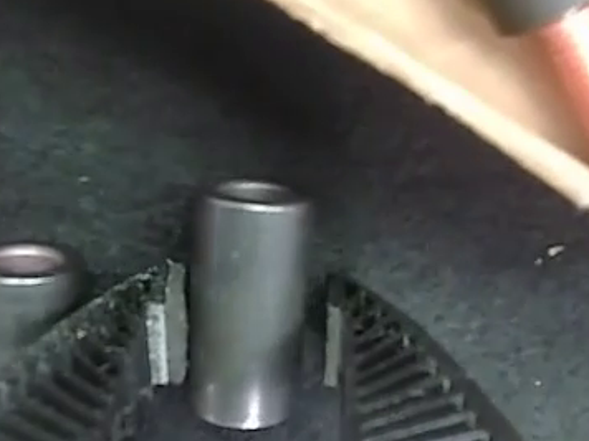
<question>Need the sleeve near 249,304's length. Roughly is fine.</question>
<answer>About 4 centimetres.</answer>
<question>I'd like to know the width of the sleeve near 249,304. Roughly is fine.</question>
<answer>About 2 centimetres.</answer>
